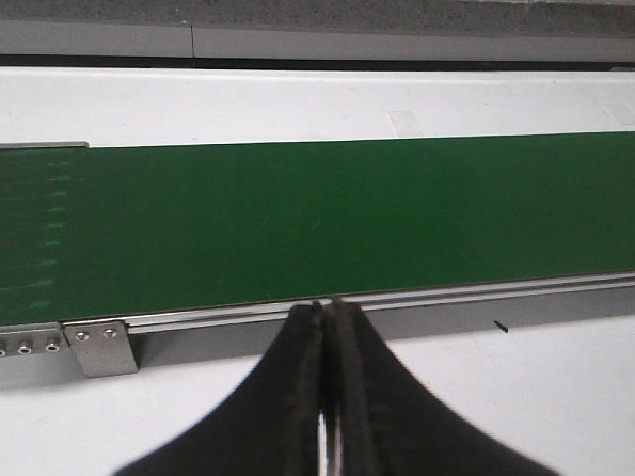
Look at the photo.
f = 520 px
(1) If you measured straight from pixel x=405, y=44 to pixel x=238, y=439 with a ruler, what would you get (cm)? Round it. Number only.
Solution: 60
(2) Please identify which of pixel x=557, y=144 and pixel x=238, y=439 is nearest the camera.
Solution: pixel x=238, y=439
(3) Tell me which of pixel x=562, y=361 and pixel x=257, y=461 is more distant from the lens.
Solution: pixel x=562, y=361
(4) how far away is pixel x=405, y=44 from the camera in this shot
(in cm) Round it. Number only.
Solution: 60
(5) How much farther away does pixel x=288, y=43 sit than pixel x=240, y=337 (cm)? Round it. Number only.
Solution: 19
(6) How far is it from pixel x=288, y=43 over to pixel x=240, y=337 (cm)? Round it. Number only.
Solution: 35
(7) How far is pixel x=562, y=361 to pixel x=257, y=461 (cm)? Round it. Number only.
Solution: 40
